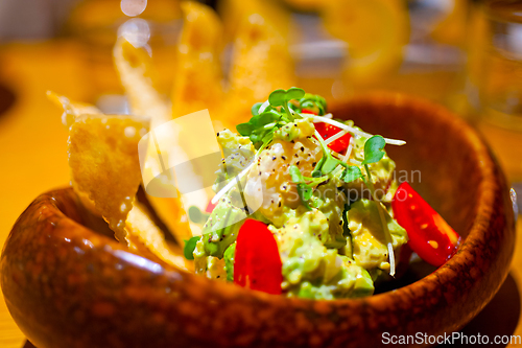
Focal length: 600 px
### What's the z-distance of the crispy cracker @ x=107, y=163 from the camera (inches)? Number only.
9.1

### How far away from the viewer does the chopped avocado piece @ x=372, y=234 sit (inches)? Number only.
8.6

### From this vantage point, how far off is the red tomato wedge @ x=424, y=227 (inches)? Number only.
9.0

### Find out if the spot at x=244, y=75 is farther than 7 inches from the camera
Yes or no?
yes

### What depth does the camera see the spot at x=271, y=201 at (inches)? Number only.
8.2

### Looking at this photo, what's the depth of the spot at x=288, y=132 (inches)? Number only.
8.4

